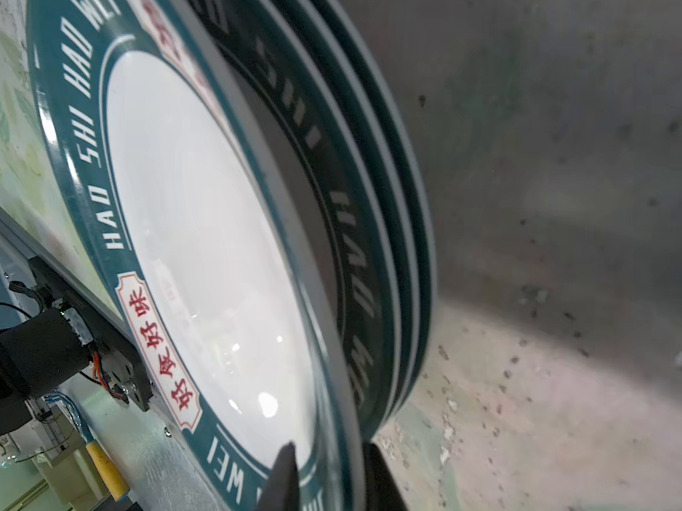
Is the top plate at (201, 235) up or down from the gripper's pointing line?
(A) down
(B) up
B
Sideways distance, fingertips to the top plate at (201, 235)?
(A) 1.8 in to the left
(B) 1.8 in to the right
A
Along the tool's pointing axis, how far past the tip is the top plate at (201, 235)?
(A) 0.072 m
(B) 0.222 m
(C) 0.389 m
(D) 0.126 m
A
